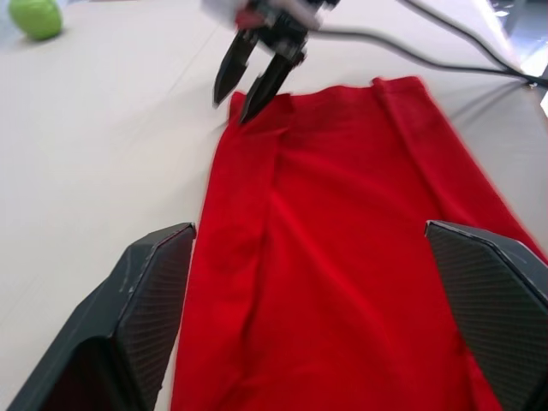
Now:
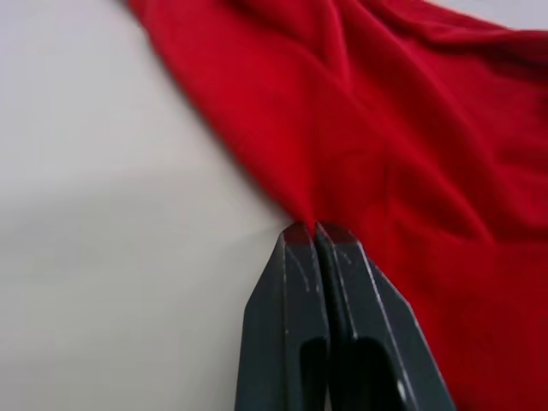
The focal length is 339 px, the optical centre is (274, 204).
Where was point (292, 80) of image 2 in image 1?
[238, 255]
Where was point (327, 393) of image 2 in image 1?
on the gripper
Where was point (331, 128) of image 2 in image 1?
[266, 283]
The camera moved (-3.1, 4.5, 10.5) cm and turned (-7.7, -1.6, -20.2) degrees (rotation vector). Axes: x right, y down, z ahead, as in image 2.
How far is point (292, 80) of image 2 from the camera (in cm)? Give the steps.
Same point in image 1: (238, 255)
Lens distortion: small
Corrected for the turn = (238, 255) rotated by (7.7, 1.6, 20.2) degrees = (240, 196)
Shift in y = 196 - 80 = 116 px
Pixels from centre = 196 - 204 = -8 px
Depth = (focal length · move down - pixels from centre · move ahead) / shift = (339 · 4.5 - (-8) · 10.5) / 116 = (1525.5 - (-84)) / 116 = 1609.5 / 116 = 13.9 cm
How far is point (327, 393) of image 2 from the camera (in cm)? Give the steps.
Same point in image 1: it moves with the camera, so can't triangulate
Estimated depth ≈ 6.1 cm
